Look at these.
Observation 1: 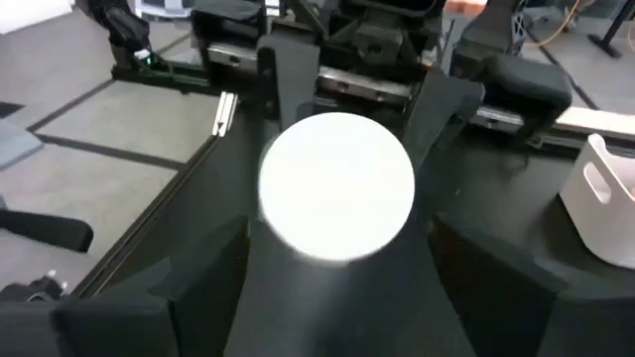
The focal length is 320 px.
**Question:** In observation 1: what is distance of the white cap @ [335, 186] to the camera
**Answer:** Approx. 88 millimetres

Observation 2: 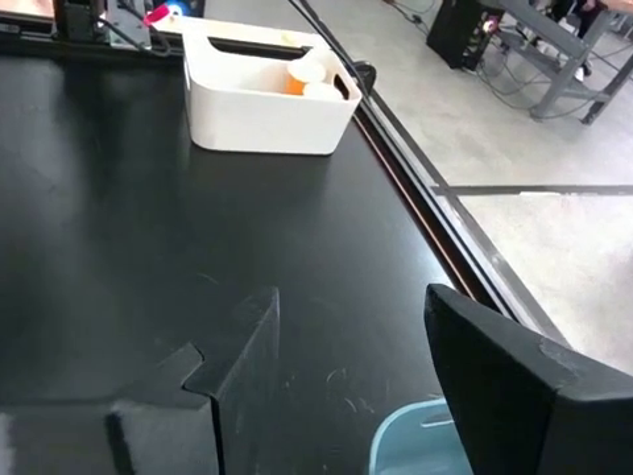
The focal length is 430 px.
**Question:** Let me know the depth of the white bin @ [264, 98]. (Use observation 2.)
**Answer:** Approx. 446 millimetres

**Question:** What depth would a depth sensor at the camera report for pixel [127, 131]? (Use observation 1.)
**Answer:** Approx. 1909 millimetres

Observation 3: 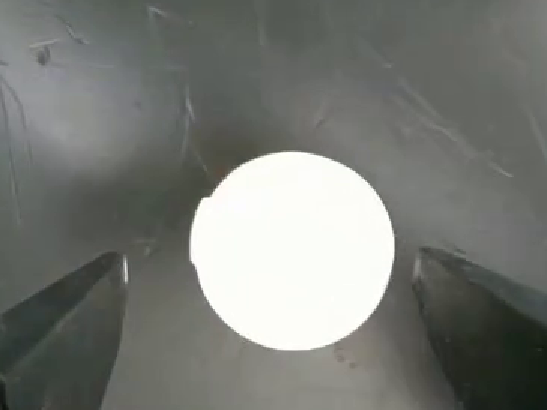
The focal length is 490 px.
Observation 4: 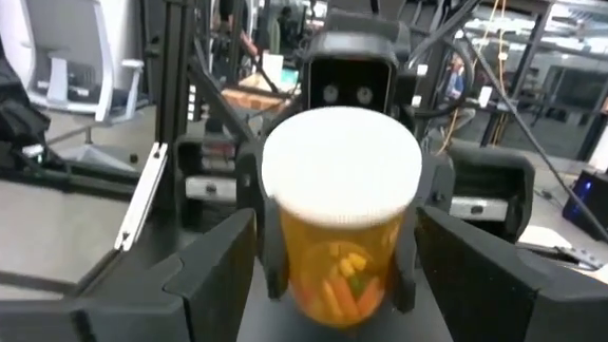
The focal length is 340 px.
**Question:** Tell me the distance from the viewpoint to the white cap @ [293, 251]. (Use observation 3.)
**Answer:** Approx. 114 millimetres

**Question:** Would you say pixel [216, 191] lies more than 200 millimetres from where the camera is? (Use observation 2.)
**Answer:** Yes

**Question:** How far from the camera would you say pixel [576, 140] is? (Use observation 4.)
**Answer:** Approx. 4504 millimetres

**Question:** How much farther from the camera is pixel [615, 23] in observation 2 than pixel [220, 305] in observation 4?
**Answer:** 2669 millimetres

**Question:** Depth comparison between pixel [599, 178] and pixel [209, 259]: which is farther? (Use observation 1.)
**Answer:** Pixel [599, 178]

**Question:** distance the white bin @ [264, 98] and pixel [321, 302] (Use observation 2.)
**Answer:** Approx. 220 millimetres

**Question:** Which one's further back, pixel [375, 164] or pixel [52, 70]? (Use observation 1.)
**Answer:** Pixel [52, 70]

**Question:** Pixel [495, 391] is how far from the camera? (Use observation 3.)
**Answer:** Approx. 85 millimetres

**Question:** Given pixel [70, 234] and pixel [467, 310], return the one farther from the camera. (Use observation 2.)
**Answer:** Pixel [70, 234]

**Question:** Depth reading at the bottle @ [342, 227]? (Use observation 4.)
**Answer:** Approx. 81 millimetres

